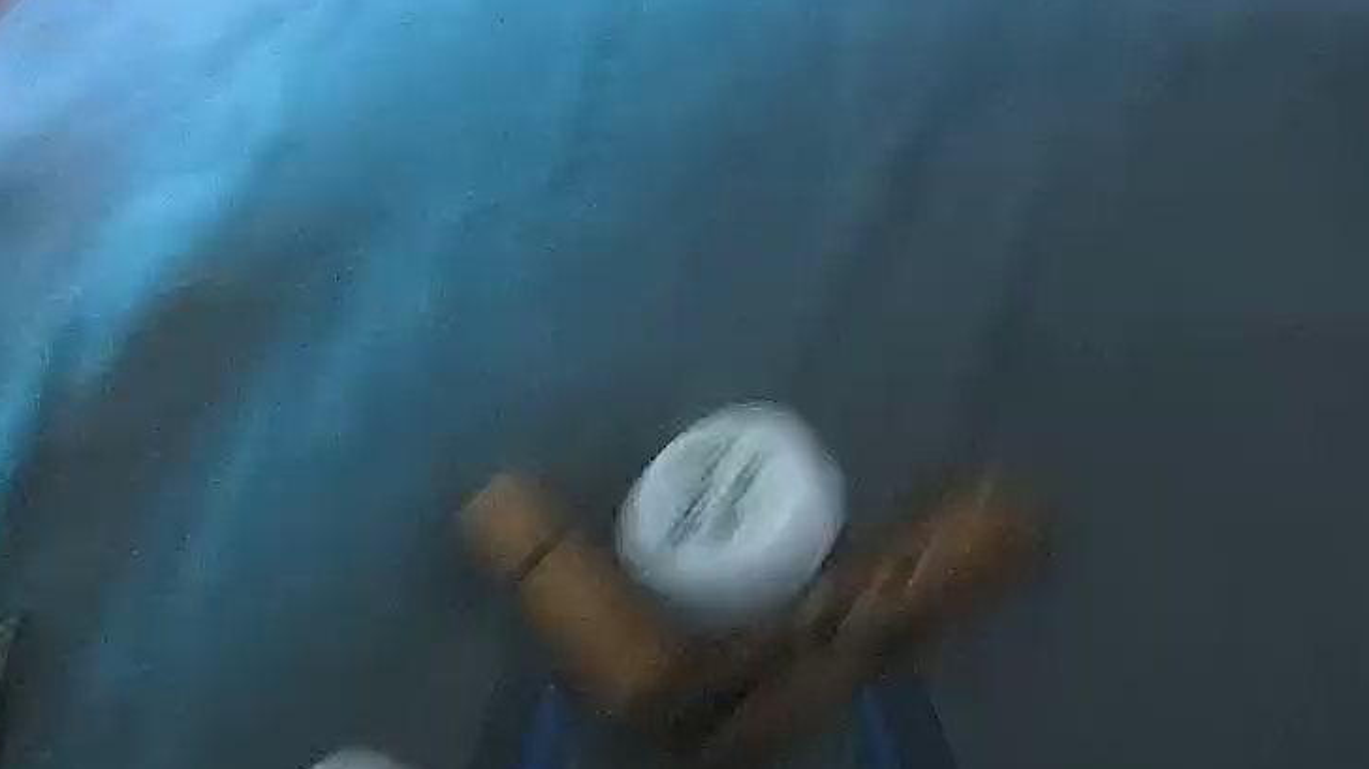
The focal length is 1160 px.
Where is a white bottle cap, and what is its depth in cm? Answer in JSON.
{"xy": [726, 527], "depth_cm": 17.3}
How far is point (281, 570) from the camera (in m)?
0.224
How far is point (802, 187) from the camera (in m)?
0.223
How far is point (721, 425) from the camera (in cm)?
18.4
